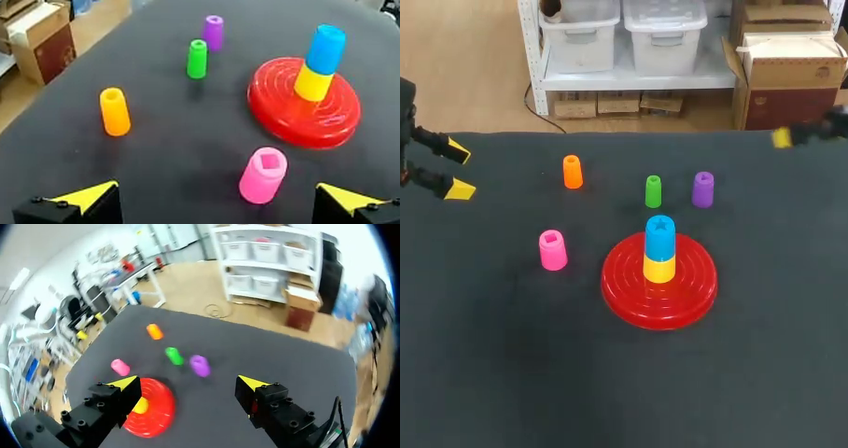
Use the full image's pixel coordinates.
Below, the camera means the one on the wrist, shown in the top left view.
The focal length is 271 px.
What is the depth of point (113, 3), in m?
2.299
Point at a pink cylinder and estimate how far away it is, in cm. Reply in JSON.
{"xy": [263, 176], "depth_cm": 24.0}
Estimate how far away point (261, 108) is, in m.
0.358
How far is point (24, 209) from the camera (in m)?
0.062
